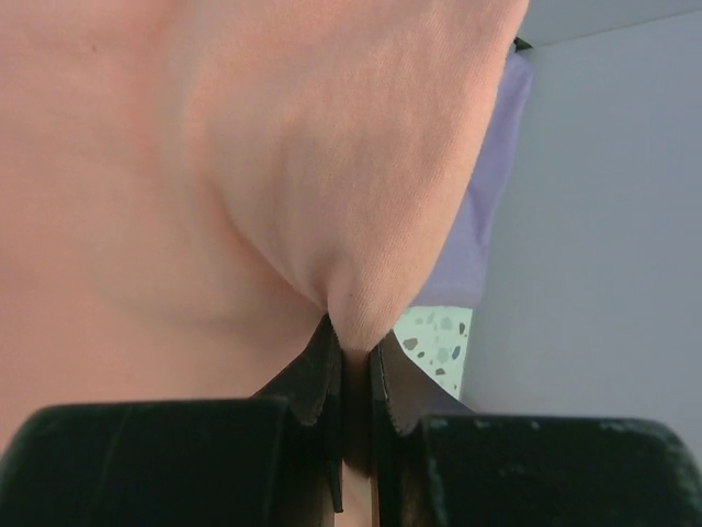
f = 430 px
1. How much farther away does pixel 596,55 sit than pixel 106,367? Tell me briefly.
Looks like 24.8 centimetres.
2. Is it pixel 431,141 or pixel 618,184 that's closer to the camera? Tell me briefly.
The nearer one is pixel 431,141.
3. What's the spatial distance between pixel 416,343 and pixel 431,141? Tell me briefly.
About 30.1 centimetres.
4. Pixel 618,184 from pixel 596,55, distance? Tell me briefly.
About 13.7 centimetres apart.
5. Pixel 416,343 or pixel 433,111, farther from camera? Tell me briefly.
pixel 416,343
